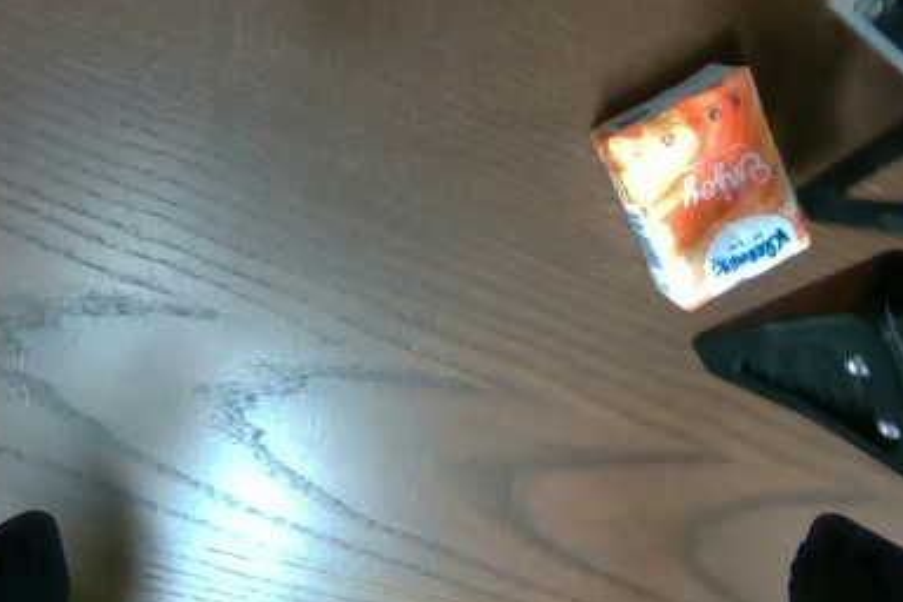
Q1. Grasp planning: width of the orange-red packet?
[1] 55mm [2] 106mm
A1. 1

